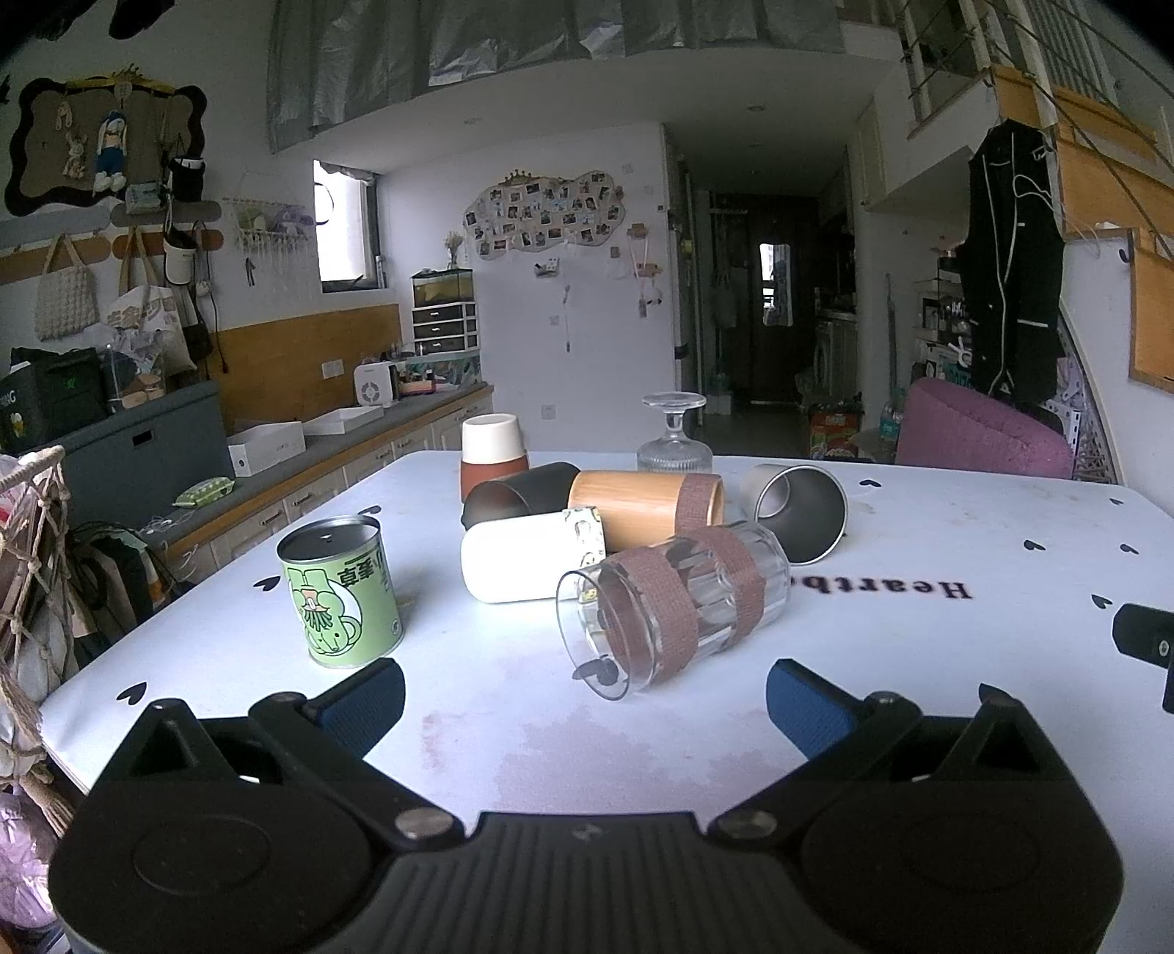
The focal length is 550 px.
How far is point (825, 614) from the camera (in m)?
0.363
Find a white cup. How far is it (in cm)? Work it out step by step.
Pixel: (491, 439)
Edges: (461, 438), (522, 438)
Size in the image = 522 - 461 = 61 px
True size ≈ 5.8 cm
Depth = focal length * true size / size in the image = 550 * 5.8 / 61 = 52.3 cm
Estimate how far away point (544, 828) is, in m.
0.058
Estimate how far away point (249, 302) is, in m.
1.909
